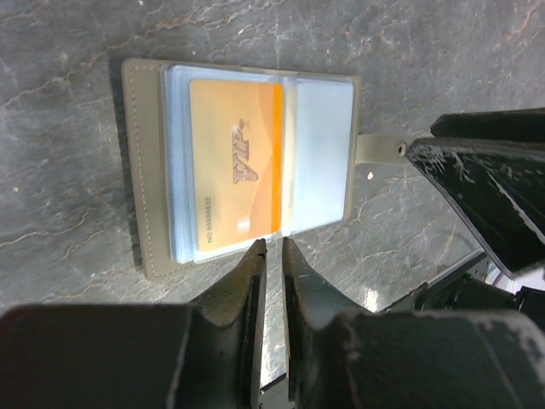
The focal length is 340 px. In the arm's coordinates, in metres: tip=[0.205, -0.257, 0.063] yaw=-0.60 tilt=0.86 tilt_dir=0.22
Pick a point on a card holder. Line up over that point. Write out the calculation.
Card holder: pixel (173, 98)
Where the gripper would land: (226, 226)
Offset right in the picture ≈ -0.023 m
Offset up in the picture ≈ 0.065 m
Picture right, in the arm's axes = (cos(yaw), sin(yaw)) = (cos(-0.60), sin(-0.60)) = (0.825, -0.565)
Picture up, in the arm's axes = (-sin(yaw), cos(yaw)) = (0.565, 0.825)
Move = offset right × picture right + offset up × picture up = -0.023 × (0.825, -0.565) + 0.065 × (0.565, 0.825) = (0.018, 0.067) m
New position = tip + move = (0.205, -0.257) + (0.018, 0.067) = (0.223, -0.190) m
Length of the move = √(0.018² + 0.067²) = 0.069 m
Already lined up (within 0.02 m)? 0.069 ≥ 0.02, so no
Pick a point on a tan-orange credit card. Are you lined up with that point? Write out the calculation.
Tan-orange credit card: pixel (235, 114)
Where the gripper would land: (226, 226)
Offset right in the picture ≈ 0.007 m
Offset up in the picture ≈ 0.058 m
Picture right, in the arm's axes = (cos(yaw), sin(yaw)) = (cos(-0.60), sin(-0.60)) = (0.825, -0.565)
Picture up, in the arm's axes = (-sin(yaw), cos(yaw)) = (0.565, 0.825)
Move = offset right × picture right + offset up × picture up = 0.007 × (0.825, -0.565) + 0.058 × (0.565, 0.825) = (0.039, 0.044) m
New position = tip + move = (0.205, -0.257) + (0.039, 0.044) = (0.244, -0.213) m
Length of the move = √(0.039² + 0.044²) = 0.059 m
Lined up (within 0.02 m)? 0.059 ≥ 0.02, so no
